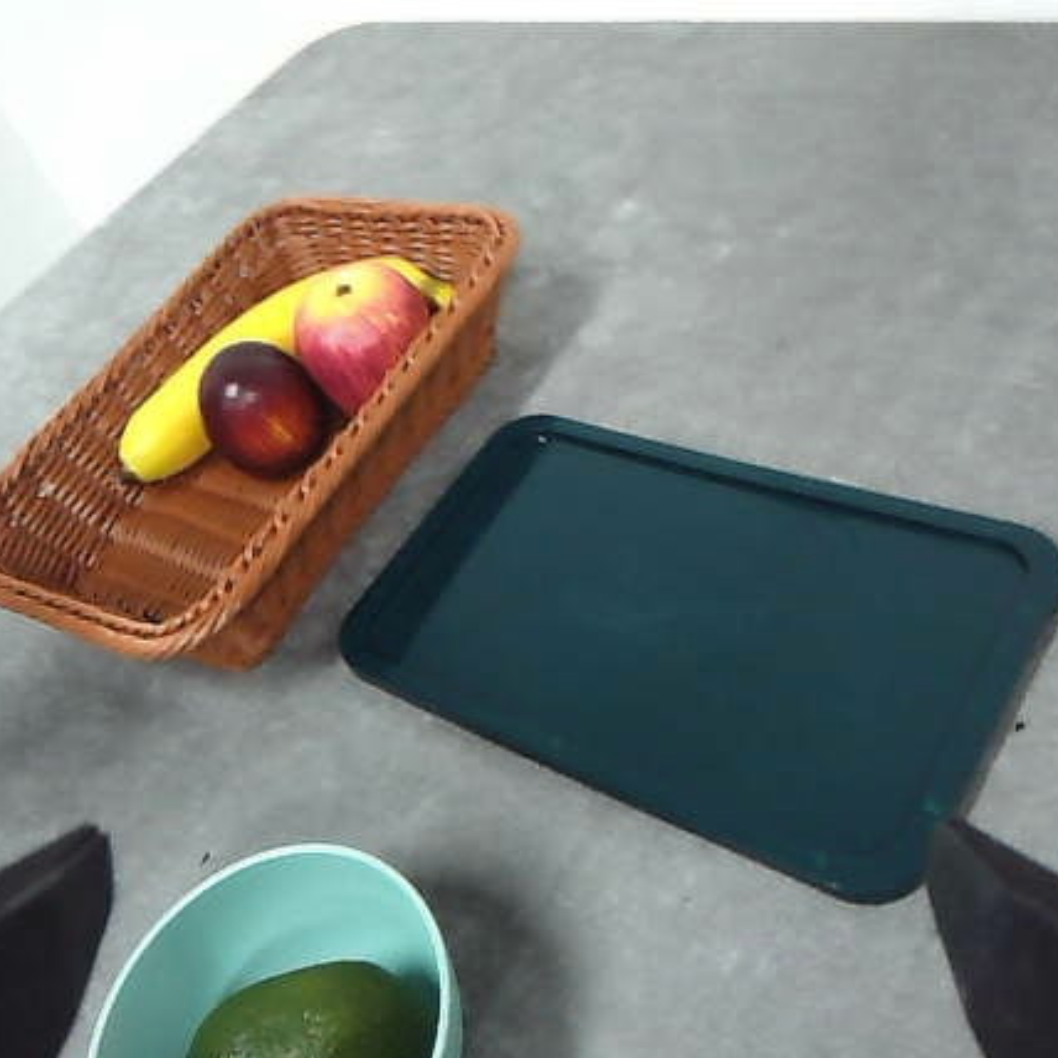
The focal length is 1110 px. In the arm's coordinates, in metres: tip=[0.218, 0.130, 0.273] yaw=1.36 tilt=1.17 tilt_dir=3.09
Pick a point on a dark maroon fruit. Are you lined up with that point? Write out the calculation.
Dark maroon fruit: at (265, 409)
Where the gripper would land if lowered vertically: below the image
Error right in the image ≈ -0.186 m
Error up in the image ≈ 0.369 m
Image right, in the arm's axes = (cos(yaw), sin(yaw)) = (cos(1.36), sin(1.36)) = (0.209, 0.978)
Image up, in the arm's axes = (-sin(yaw), cos(yaw)) = (-0.978, 0.209)
Move = error right × image right + error up × image up = -0.186 × (0.209, 0.978) + 0.369 × (-0.978, 0.209) = (-0.400, -0.105) m
Target = tip + move = (0.218, 0.130) + (-0.400, -0.105) = (-0.182, 0.025) m
Length of the move = √((-0.400)² + (-0.105)²) = 0.414 m
Lined up (within 0.02 m)? 0.414 ≥ 0.02, so no
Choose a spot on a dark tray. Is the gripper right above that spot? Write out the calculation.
Dark tray: at (710, 639)
Where the gripper would land if lowered vertically: below the image
Error right in the image ≈ -0.001 m
Error up in the image ≈ 0.227 m
Image right, in the arm's axes = (cos(yaw), sin(yaw)) = (cos(1.36), sin(1.36)) = (0.209, 0.978)
Image up, in the arm's axes = (-sin(yaw), cos(yaw)) = (-0.978, 0.209)
Move = error right × image right + error up × image up = -0.001 × (0.209, 0.978) + 0.227 × (-0.978, 0.209) = (-0.222, 0.046) m
Target = tip + move = (0.218, 0.130) + (-0.222, 0.046) = (-0.004, 0.176) m
Length of the move = √((-0.222)² + 0.046²) = 0.227 m
Lined up (within 0.02 m)? 0.227 ≥ 0.02, so no
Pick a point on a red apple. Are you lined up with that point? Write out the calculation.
Red apple: at (357, 330)
Where the gripper would land if lowered vertically: below the image
Error right in the image ≈ -0.136 m
Error up in the image ≈ 0.394 m
Image right, in the arm's axes = (cos(yaw), sin(yaw)) = (cos(1.36), sin(1.36)) = (0.209, 0.978)
Image up, in the arm's axes = (-sin(yaw), cos(yaw)) = (-0.978, 0.209)
Move = error right × image right + error up × image up = -0.136 × (0.209, 0.978) + 0.394 × (-0.978, 0.209) = (-0.414, -0.051) m
Target = tip + move = (0.218, 0.130) + (-0.414, -0.051) = (-0.196, 0.079) m
Length of the move = √((-0.414)² + (-0.051)²) = 0.417 m
Lined up (within 0.02 m)? 0.417 ≥ 0.02, so no
